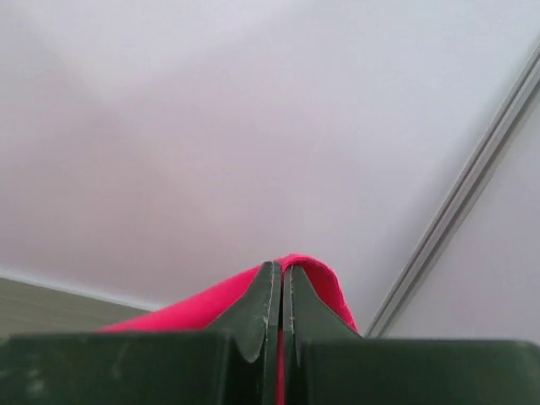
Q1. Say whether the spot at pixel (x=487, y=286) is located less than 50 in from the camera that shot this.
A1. Yes.

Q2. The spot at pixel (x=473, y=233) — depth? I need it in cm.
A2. The camera is 61.7 cm from the spot at pixel (x=473, y=233).

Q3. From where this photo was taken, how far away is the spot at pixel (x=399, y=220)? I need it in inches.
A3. Around 27.9 in.

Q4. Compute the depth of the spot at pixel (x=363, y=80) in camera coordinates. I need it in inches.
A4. About 23.5 in from the camera.

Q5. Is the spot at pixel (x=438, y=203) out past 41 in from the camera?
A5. No.

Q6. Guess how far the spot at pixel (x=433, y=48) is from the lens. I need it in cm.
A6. Depth: 57.1 cm.

